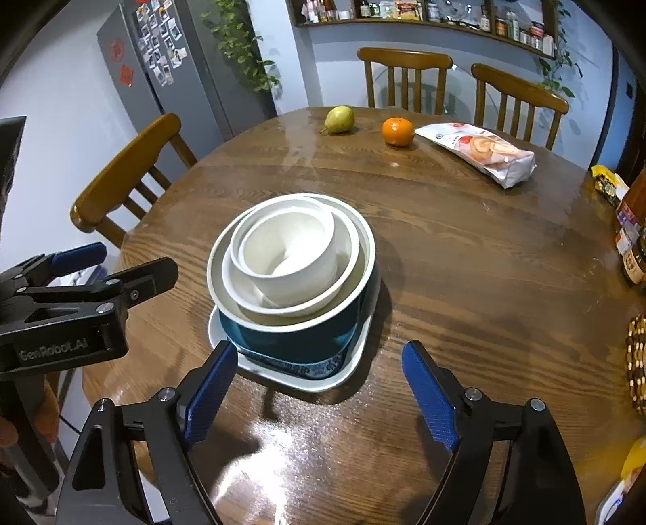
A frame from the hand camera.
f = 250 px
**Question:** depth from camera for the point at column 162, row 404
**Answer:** 6.3 cm or so.

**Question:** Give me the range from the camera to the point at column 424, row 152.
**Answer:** Depth: 38.0 cm.

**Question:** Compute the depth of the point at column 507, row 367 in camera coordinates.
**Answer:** 17.5 cm.

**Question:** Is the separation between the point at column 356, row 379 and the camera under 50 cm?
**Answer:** Yes.

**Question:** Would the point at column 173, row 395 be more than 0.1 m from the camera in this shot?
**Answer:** No.

